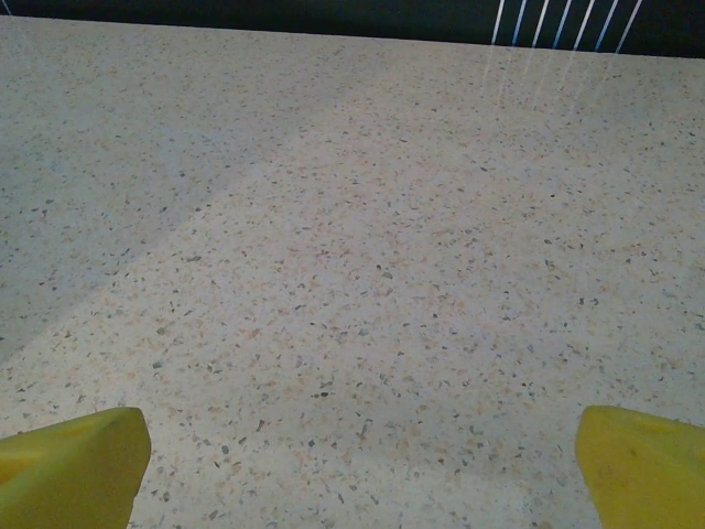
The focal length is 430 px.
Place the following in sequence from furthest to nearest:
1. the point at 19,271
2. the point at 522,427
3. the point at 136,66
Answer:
the point at 136,66
the point at 19,271
the point at 522,427

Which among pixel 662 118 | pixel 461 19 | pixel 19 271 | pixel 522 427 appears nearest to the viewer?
pixel 522 427

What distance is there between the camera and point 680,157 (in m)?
0.281

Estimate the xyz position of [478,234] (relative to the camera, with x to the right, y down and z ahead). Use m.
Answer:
(0.068, -0.019, 0.237)

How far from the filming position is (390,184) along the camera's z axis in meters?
0.263

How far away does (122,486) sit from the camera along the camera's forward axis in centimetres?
8.6

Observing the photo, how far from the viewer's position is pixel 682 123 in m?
0.305

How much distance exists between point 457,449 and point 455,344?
46 millimetres

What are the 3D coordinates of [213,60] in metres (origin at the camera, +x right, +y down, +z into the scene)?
(-0.122, -0.180, 0.369)

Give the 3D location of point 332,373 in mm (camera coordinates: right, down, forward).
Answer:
(-9, 45, 185)

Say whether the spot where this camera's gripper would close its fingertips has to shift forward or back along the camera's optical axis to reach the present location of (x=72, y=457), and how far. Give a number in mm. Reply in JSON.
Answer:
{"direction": "back", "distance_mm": 21}

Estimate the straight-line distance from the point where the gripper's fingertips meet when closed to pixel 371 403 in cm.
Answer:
8.6

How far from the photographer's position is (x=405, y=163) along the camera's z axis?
0.277m

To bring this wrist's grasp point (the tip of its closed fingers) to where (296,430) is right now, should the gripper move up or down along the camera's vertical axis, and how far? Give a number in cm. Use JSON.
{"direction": "down", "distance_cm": 2.9}

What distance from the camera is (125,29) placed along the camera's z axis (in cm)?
41.2

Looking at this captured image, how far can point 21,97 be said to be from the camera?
332 mm

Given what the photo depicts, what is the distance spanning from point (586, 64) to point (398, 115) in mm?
183

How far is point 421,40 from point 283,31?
0.136 m

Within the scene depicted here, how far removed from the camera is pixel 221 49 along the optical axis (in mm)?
383

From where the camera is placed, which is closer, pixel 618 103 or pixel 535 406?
pixel 535 406

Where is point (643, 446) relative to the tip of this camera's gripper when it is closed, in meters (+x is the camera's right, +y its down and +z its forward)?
(0.048, -0.004, -0.020)

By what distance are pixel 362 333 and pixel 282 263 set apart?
2.29 inches

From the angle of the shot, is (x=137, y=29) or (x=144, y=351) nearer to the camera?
(x=144, y=351)

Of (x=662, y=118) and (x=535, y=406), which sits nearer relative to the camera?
(x=535, y=406)

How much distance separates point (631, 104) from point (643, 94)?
2.1 cm

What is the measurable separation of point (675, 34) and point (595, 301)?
31.8 centimetres

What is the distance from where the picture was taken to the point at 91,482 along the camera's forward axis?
77mm
